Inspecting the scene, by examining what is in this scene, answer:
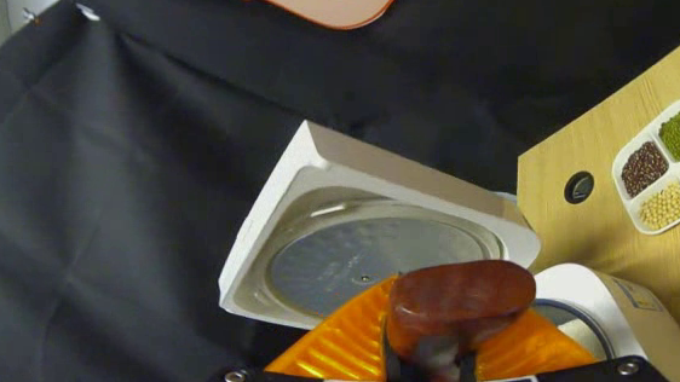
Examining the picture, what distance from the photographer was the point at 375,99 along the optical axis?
0.842 metres

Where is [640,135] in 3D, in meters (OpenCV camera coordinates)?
(0.398, -0.062, 0.405)

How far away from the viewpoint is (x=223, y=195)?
3.035ft

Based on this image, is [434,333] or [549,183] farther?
[549,183]

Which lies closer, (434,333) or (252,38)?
(434,333)

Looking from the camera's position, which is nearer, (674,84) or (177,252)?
(674,84)

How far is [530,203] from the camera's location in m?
0.648

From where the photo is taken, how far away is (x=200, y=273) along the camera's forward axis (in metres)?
0.834

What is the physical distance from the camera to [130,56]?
920 mm

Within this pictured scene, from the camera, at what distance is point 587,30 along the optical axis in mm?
490

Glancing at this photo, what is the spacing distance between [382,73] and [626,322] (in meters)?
0.677

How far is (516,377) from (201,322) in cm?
84.0

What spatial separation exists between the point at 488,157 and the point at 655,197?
1.991ft

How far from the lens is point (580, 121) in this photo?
58.7cm

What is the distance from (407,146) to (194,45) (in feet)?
2.040

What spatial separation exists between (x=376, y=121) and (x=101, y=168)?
2.298 feet

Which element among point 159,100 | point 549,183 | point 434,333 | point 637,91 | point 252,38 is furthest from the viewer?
point 159,100

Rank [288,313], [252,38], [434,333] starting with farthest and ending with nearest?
[252,38] > [288,313] > [434,333]

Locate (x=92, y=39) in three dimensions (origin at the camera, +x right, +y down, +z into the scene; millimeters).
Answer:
(-739, -413, 873)

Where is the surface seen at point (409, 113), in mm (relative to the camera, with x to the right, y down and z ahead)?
(157, -200, 858)

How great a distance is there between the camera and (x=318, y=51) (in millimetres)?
741

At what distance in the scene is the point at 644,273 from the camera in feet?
1.150

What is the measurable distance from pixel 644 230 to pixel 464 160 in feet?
2.146
